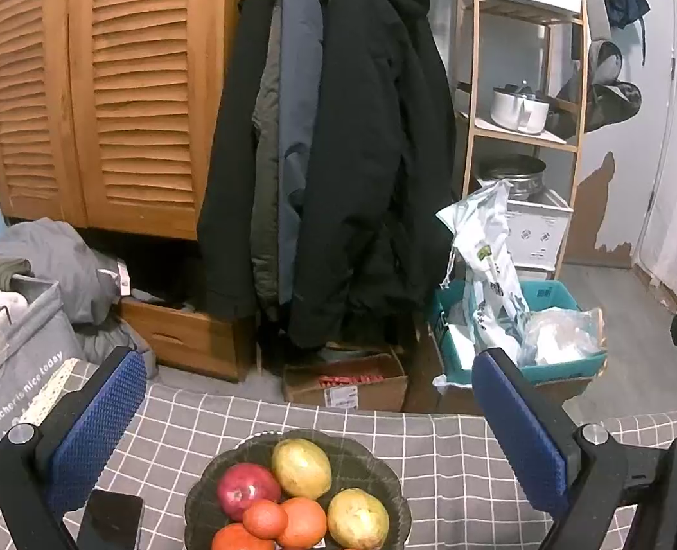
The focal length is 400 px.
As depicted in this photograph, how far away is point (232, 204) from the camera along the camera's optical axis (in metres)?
0.686

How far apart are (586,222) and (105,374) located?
2.070m

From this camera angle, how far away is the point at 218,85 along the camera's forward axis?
0.642 meters

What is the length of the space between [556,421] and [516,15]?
1.112 m

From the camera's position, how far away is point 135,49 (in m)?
0.615

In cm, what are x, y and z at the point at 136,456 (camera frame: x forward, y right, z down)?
(44.2, -26.4, 25.3)

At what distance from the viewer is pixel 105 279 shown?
805 mm

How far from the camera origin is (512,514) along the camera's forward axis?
0.398 m

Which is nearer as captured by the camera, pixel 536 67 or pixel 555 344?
pixel 555 344

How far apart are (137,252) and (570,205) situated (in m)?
1.174

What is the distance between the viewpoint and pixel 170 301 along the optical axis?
0.993 meters

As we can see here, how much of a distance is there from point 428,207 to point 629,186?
1.586 metres

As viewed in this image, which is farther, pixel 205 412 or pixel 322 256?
pixel 322 256

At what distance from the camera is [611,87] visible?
28.61 inches

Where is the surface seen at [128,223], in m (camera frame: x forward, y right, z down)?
(0.818, -0.488, -0.111)

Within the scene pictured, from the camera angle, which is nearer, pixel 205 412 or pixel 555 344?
pixel 205 412

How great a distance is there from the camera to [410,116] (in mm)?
654

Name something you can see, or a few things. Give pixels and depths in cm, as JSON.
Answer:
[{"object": "black phone", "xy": [111, 534], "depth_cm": 33.1}, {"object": "wooden wardrobe", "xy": [104, 26], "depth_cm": 58.8}, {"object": "dark bowl", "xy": [198, 512], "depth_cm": 36.2}, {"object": "grey checked tablecloth", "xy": [471, 475], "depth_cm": 44.2}, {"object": "laundry basket", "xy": [8, 367], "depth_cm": 41.3}, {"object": "teal crate", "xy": [521, 341], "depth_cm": 72.9}]
